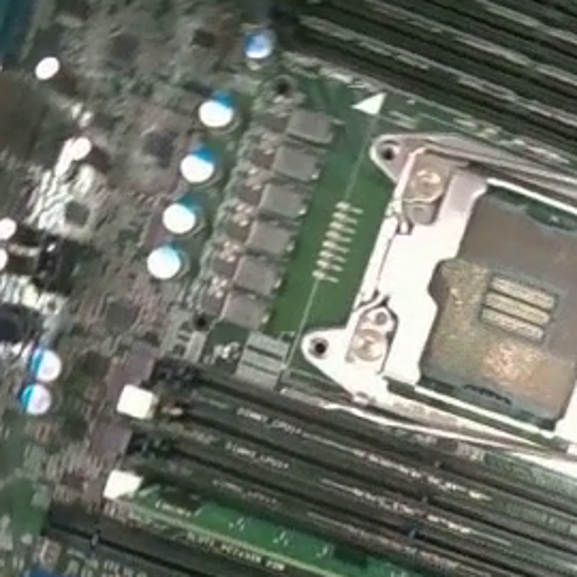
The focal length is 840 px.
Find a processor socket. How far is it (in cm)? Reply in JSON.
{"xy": [526, 287], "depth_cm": 22.8}
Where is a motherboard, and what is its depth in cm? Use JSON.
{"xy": [411, 274], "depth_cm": 22.1}
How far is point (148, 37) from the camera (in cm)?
22.3
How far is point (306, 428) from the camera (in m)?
0.228
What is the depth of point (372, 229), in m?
0.227
